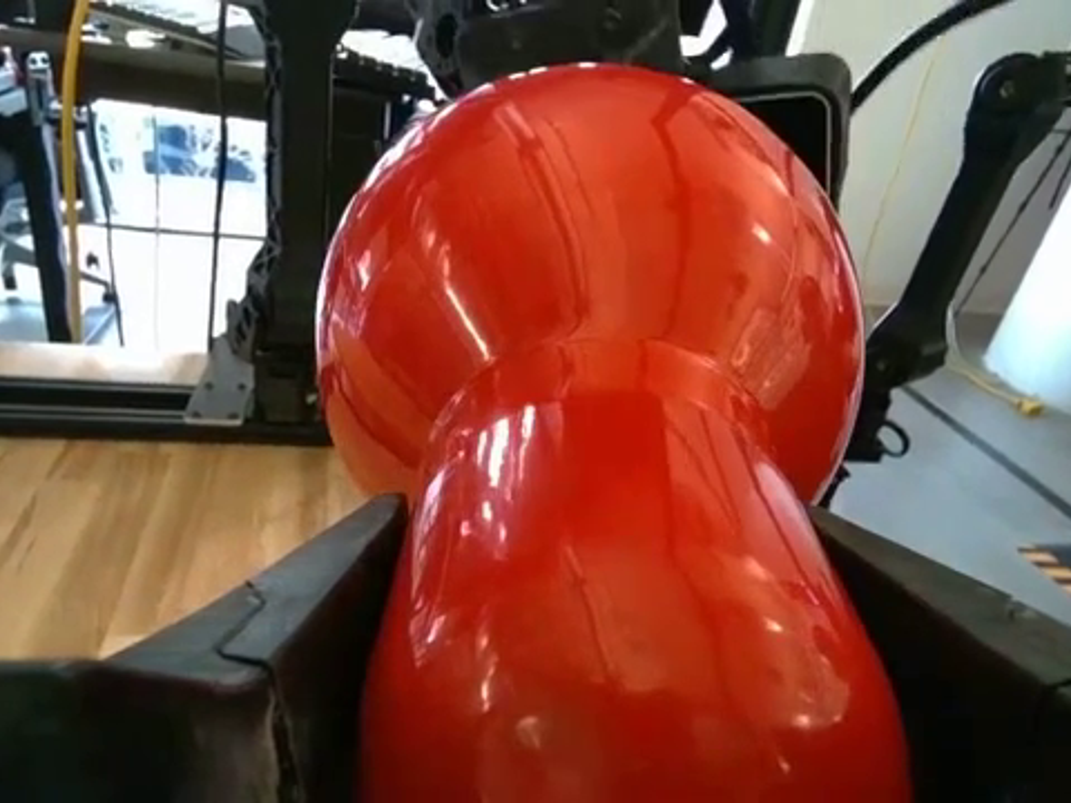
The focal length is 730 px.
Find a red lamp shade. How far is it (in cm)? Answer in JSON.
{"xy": [590, 333], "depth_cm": 10.0}
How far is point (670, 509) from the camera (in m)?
0.07
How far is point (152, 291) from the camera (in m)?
2.69
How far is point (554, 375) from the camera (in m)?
0.09
